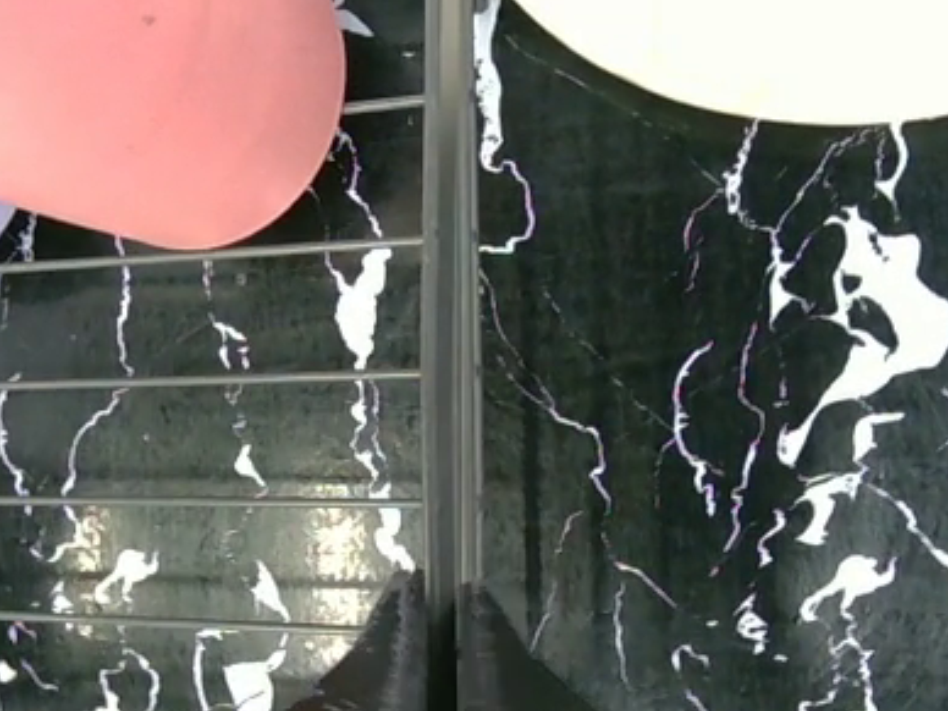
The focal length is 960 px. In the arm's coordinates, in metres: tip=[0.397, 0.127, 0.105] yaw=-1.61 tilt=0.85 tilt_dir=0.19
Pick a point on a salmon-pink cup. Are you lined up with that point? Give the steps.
Salmon-pink cup: pixel (101, 54)
Going straight down, the gripper lands at: (544, 533)
Offset right in the image ≈ -0.051 m
Offset up in the image ≈ 0.085 m
Image right, in the arm's axes = (cos(yaw), sin(yaw)) = (cos(-1.61), sin(-1.61)) = (-0.039, -0.999)
Image up, in the arm's axes = (-sin(yaw), cos(yaw)) = (0.999, -0.039)
Move = offset right × image right + offset up × image up = -0.051 × (-0.039, -0.999) + 0.085 × (0.999, -0.039) = (0.087, 0.048) m
New position = tip + move = (0.397, 0.127) + (0.087, 0.048) = (0.484, 0.175) m
Length of the move = √(0.087² + 0.048²) = 0.099 m
Lined up (within 0.02 m)? 0.099 ≥ 0.02, so no
